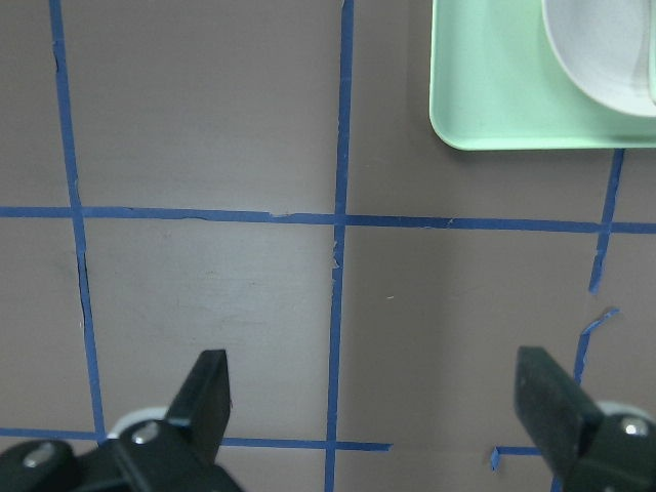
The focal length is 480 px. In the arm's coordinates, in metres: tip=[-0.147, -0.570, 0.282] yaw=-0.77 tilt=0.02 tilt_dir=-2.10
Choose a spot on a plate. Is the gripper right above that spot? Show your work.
Plate: pixel (598, 36)
Spot straight below the gripper: (354, 217)
Gap right in the picture ≈ 0.199 m
Gap up in the picture ≈ 0.147 m
Picture right, in the arm's axes = (cos(yaw), sin(yaw)) = (cos(-0.77), sin(-0.77)) = (0.718, -0.696)
Picture up, in the arm's axes = (-sin(yaw), cos(yaw)) = (0.696, 0.718)
Move = gap right × picture right + gap up × picture up = 0.199 × (0.718, -0.696) + 0.147 × (0.696, 0.718) = (0.245, -0.033) m
New position = tip + move = (-0.147, -0.570) + (0.245, -0.033) = (0.098, -0.603) m
Length of the move = √(0.245² + (-0.033)²) = 0.247 m
Lined up (within 0.02 m)? 0.247 ≥ 0.02, so no
